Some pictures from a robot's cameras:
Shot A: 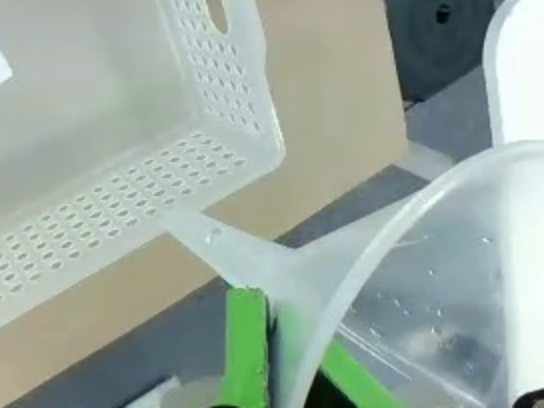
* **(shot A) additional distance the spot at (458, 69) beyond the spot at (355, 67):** 734mm
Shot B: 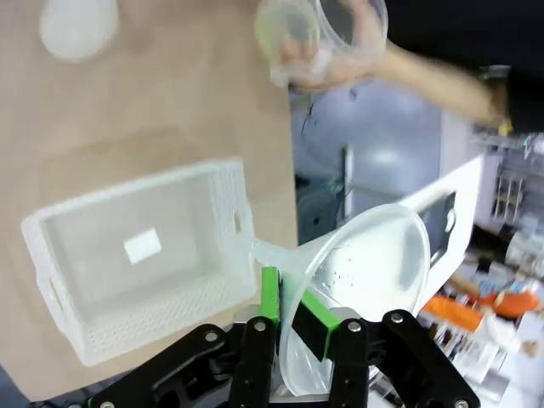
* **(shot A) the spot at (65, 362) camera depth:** 469mm
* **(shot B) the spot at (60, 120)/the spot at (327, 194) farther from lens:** the spot at (327, 194)
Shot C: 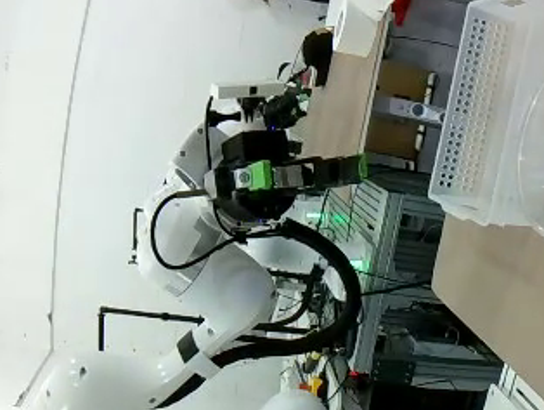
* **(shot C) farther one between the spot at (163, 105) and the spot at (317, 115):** the spot at (163, 105)
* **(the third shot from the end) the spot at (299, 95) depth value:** 503mm
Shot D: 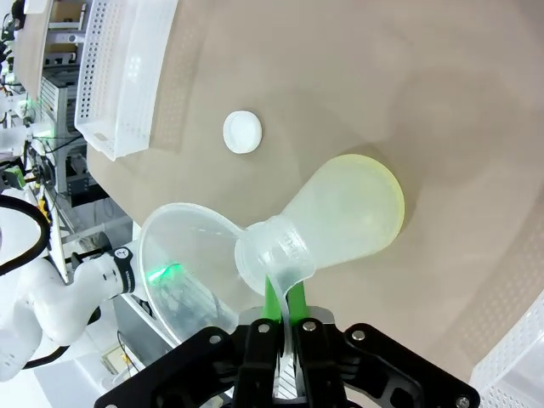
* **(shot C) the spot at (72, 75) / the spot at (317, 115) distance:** 2417mm
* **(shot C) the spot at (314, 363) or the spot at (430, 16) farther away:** the spot at (430, 16)
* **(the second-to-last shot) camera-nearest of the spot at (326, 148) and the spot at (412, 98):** the spot at (326, 148)
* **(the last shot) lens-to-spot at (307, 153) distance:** 337mm
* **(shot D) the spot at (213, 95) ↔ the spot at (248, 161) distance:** 107mm
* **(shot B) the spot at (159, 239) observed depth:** 436mm
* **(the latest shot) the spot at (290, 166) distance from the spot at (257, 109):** 83mm
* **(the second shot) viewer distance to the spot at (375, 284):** 222mm
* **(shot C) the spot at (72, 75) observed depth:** 4193mm
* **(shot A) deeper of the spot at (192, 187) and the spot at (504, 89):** the spot at (504, 89)
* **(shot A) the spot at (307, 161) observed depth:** 528mm
